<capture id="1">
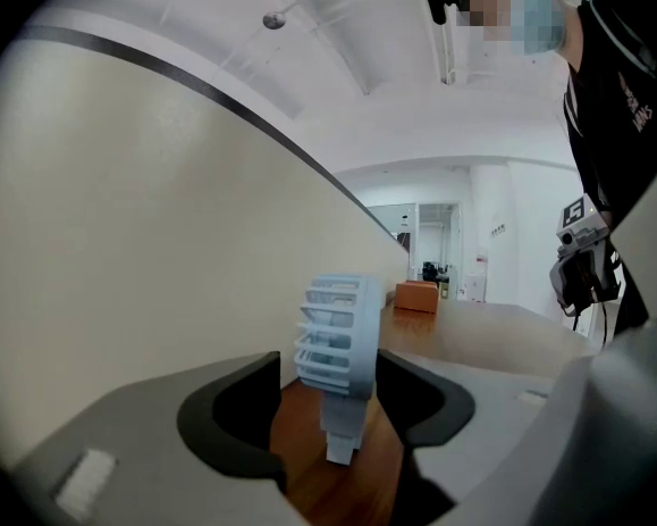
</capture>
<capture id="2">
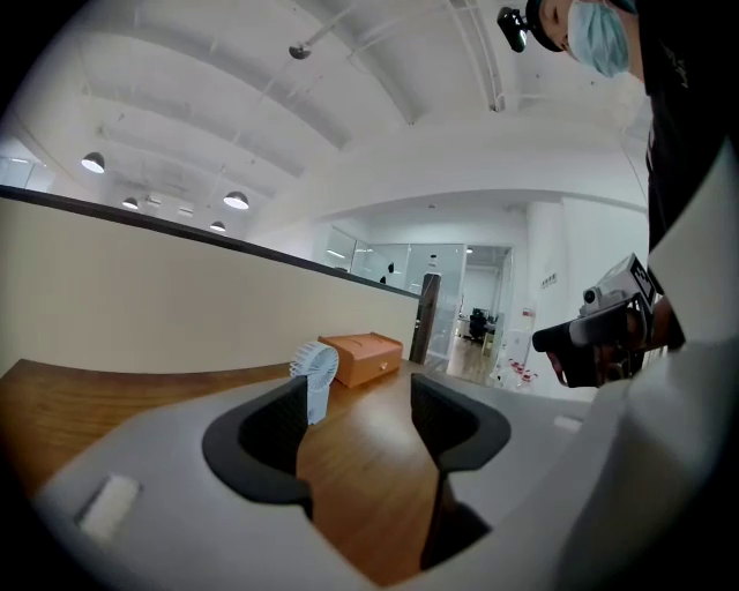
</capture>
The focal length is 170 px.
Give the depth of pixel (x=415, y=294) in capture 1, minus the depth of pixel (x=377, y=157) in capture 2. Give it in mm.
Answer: -1771
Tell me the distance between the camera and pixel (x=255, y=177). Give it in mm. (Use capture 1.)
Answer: 137
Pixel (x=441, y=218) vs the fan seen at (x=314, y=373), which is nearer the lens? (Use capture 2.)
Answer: fan seen at (x=314, y=373)
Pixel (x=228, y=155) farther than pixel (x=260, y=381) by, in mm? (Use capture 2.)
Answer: 2230
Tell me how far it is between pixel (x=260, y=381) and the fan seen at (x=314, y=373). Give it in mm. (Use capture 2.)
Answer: 184
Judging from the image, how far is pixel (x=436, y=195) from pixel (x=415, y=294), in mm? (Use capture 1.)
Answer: 3700
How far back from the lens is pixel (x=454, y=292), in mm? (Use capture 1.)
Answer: 3313
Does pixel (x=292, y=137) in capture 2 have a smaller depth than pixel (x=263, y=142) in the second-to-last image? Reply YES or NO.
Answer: NO
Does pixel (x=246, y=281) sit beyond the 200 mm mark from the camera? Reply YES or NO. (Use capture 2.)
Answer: YES
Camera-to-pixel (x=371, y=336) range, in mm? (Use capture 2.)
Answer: 600
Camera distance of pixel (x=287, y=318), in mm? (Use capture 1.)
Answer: 178
